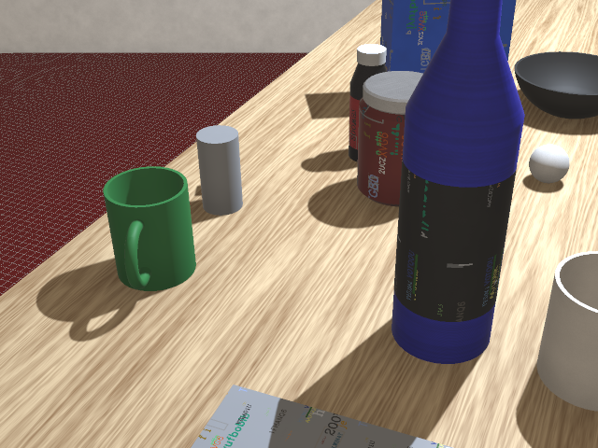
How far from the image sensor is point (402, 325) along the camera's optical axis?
570 mm

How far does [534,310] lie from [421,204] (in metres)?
0.176

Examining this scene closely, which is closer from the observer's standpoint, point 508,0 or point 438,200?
point 438,200

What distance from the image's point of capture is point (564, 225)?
72.3cm

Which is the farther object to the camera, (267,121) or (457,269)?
(267,121)

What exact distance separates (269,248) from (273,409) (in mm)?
217

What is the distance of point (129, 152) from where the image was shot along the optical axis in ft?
7.440

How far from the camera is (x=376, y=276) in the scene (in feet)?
2.160

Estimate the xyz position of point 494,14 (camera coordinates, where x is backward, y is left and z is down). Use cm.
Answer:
(-45.2, -11.5, -12.4)

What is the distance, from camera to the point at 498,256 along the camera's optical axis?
0.530 m

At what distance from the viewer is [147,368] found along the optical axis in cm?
56.6

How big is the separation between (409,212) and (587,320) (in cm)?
13.3

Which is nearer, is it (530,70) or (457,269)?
(457,269)

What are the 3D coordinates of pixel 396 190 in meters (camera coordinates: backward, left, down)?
(-0.740, -0.094, -0.032)

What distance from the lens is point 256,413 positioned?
0.502 meters

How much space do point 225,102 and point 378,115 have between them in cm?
191.7

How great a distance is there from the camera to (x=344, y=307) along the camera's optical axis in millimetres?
623
